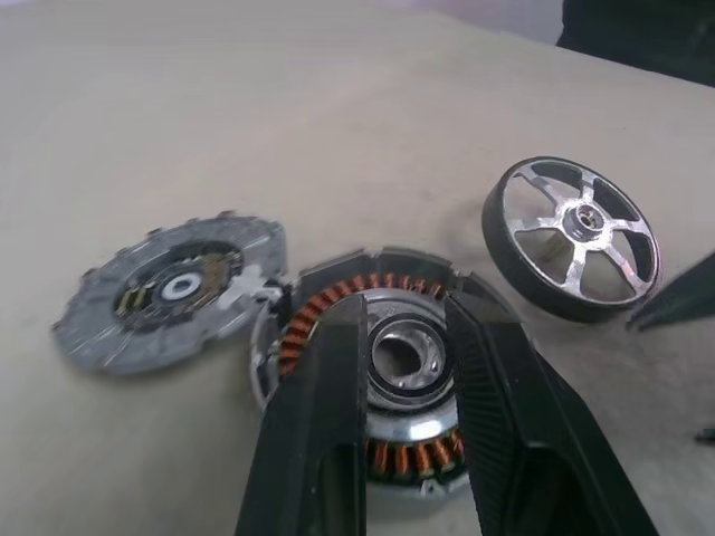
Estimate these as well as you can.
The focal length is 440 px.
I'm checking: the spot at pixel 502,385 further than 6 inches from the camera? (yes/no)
no
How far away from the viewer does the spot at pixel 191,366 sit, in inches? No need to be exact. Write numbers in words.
six inches
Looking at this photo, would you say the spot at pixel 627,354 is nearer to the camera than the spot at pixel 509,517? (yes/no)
no
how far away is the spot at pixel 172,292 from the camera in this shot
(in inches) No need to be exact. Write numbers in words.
six inches
